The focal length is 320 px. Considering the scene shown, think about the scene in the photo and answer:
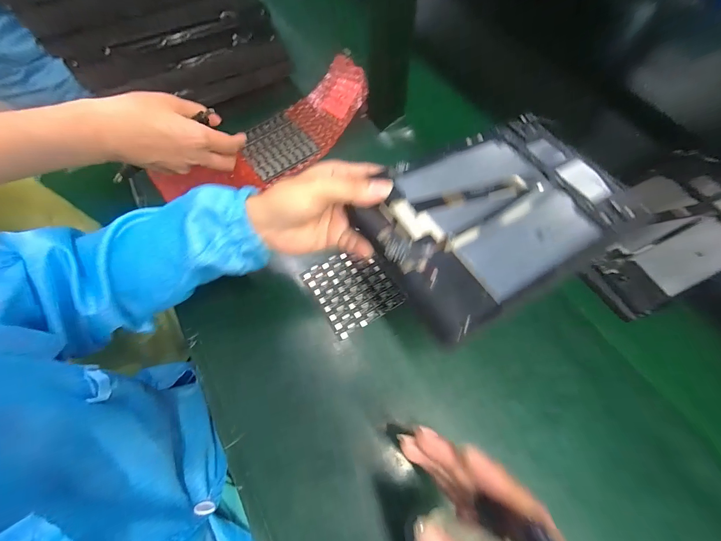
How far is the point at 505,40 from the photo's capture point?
76.9 centimetres

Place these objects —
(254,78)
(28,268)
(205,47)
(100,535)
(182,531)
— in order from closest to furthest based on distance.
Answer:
(100,535) < (28,268) < (182,531) < (205,47) < (254,78)

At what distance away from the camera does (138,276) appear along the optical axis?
280mm

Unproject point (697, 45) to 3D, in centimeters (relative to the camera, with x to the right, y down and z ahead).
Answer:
(64.4, -43.0, 60.6)

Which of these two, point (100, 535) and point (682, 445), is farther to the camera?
point (682, 445)

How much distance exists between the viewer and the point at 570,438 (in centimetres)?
28.7

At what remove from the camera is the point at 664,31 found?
24.91 inches

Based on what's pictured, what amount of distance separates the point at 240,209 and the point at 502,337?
28.7 cm

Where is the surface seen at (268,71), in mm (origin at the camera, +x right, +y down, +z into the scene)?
(-131, -283, 451)

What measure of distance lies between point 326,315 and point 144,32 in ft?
1.254

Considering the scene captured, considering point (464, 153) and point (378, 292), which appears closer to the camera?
point (464, 153)

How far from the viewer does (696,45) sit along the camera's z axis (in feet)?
1.993

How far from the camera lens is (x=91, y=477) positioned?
0.235m

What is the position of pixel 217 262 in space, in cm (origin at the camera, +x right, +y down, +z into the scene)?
(-11.8, -0.6, 26.1)

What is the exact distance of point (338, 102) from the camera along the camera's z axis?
0.465 meters

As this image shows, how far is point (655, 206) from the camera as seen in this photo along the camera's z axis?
1.329 feet

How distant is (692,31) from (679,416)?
0.752m

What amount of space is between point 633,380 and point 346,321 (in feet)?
0.974

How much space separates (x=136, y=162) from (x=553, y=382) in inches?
18.13

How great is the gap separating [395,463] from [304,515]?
0.090 meters

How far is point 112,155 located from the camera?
11.41 inches

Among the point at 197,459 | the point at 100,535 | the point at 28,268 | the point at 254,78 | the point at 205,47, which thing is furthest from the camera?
the point at 254,78

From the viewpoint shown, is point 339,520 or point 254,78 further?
point 254,78
